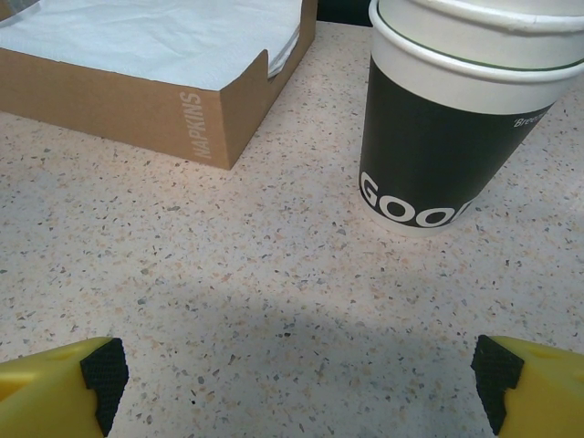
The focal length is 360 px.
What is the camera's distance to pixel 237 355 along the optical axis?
163 mm

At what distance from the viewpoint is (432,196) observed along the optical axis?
0.175 meters

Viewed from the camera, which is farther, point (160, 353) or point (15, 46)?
point (15, 46)

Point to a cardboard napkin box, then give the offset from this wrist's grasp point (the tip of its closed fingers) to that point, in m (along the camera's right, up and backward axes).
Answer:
[155,73], offset (-0.088, 0.129, -0.130)

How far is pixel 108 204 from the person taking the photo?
21.5 cm

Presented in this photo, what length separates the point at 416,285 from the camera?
18.9cm

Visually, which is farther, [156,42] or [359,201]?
[156,42]

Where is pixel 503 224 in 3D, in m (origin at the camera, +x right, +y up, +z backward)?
(0.129, -0.001, -0.217)

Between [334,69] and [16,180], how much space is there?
0.851 feet

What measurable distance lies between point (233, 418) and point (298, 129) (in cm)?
19.5

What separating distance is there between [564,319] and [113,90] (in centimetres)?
28.1

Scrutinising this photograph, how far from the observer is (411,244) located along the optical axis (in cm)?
20.6

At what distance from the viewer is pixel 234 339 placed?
168 millimetres

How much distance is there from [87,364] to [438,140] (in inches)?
5.55

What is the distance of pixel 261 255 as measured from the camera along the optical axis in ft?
0.646

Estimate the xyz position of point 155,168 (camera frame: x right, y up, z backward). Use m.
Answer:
(-0.091, 0.036, -0.236)

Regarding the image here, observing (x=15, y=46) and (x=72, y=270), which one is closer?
(x=72, y=270)

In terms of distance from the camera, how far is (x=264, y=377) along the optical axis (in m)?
0.158
